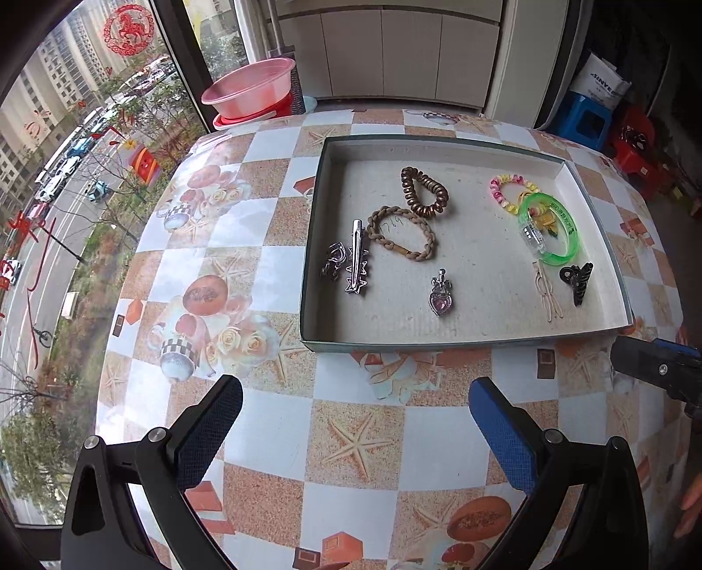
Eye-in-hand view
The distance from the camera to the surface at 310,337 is 18.5 cm.
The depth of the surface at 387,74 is 106.3 cm.
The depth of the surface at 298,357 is 19.9 cm.
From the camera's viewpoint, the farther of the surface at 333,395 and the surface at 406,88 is the surface at 406,88.
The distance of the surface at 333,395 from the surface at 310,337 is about 4.5 cm.
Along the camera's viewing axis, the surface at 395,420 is 17.6 cm out.
